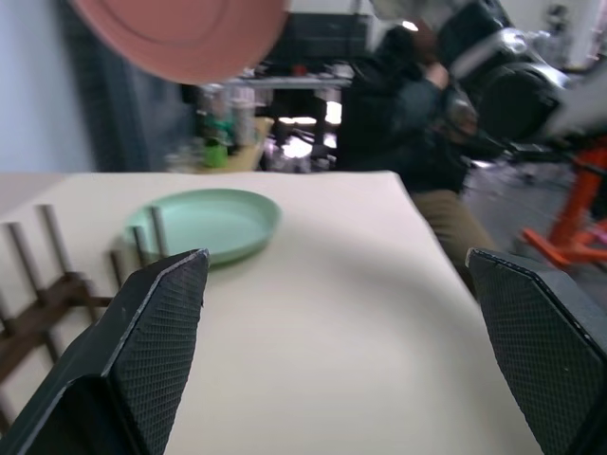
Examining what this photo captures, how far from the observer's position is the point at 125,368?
6.0 centimetres

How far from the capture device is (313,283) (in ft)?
1.286

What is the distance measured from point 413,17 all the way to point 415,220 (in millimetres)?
265

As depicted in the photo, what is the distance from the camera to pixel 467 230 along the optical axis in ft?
3.130

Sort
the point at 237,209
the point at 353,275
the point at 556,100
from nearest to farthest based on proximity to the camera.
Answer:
the point at 556,100 < the point at 353,275 < the point at 237,209

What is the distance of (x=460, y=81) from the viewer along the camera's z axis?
33.9 centimetres

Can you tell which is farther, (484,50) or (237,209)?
(237,209)

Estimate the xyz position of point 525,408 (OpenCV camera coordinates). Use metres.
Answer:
(0.045, 0.036, 0.075)

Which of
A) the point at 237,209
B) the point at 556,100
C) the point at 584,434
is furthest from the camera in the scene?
the point at 237,209

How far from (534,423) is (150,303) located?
77 millimetres

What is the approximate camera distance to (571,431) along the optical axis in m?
0.064

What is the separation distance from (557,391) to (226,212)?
0.508 meters

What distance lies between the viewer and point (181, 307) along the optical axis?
0.273ft

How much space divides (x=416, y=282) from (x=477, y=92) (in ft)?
0.631

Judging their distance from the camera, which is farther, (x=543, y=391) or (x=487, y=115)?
(x=487, y=115)

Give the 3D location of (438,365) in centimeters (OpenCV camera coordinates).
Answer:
(10.5, 10.7, 29.4)

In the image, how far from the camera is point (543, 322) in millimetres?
71

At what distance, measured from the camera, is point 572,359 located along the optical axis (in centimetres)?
6.4

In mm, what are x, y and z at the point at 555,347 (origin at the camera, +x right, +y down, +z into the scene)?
(46, 21, 68)

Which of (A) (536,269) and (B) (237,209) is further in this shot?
(B) (237,209)

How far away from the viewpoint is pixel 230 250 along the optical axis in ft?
1.360

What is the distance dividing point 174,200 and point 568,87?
1.649 ft

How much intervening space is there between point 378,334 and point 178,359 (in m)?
0.270
